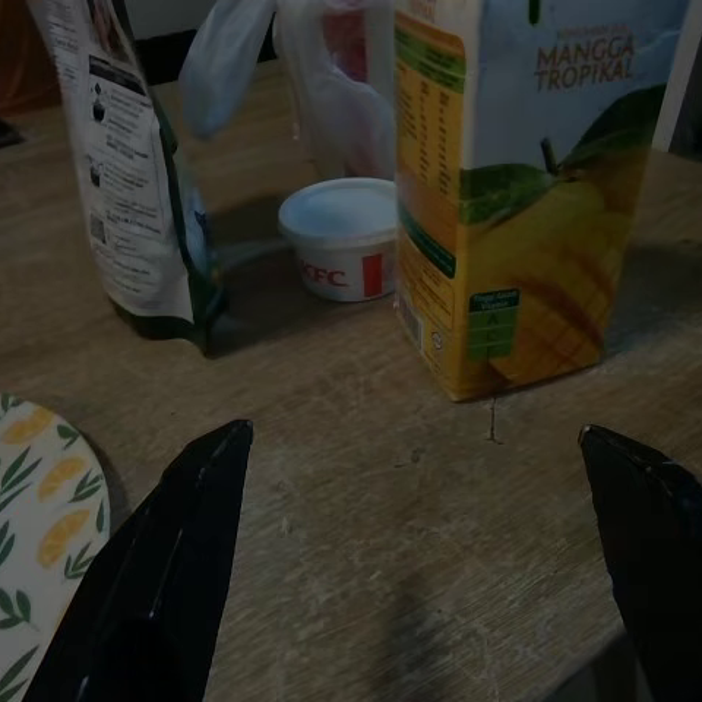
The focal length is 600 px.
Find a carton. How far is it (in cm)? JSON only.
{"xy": [531, 101], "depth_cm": 18.3}
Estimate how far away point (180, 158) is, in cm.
25.8
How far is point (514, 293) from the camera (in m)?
0.229
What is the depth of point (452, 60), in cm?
18.0
